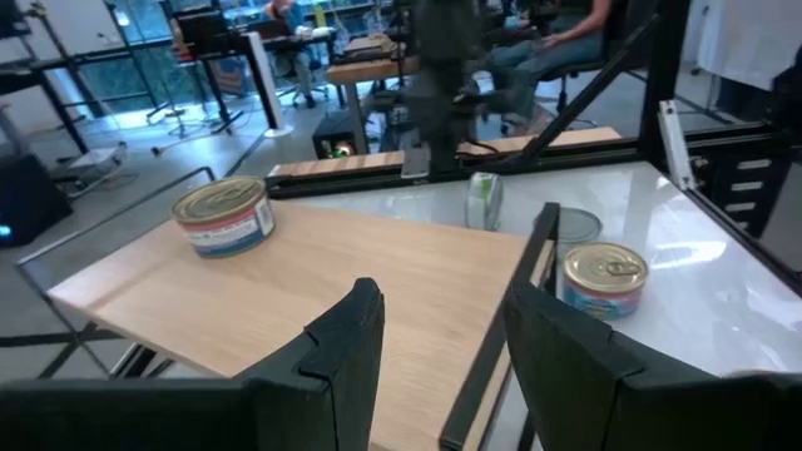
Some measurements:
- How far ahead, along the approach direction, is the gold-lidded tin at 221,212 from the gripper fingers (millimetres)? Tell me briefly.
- About 237 mm.
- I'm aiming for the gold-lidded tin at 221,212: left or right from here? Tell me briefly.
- Left, judging by the image.
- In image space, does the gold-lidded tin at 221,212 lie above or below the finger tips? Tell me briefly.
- In the image, the gold-lidded tin at 221,212 is above the finger tips.
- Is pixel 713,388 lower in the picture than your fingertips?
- Yes.
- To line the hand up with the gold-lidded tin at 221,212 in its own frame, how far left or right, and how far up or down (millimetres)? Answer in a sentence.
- It's 170 mm left and 50 mm down in the gripper's frame.
